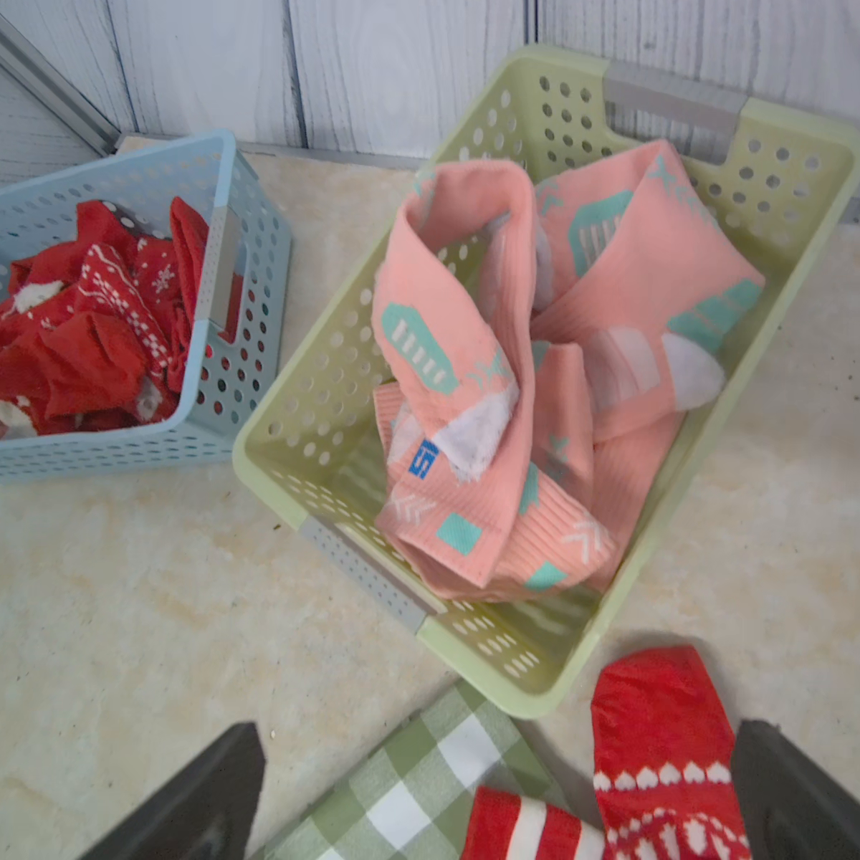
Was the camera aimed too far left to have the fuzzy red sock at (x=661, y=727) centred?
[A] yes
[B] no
A

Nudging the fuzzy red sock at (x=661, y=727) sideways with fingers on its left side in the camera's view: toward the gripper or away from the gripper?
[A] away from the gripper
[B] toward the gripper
A

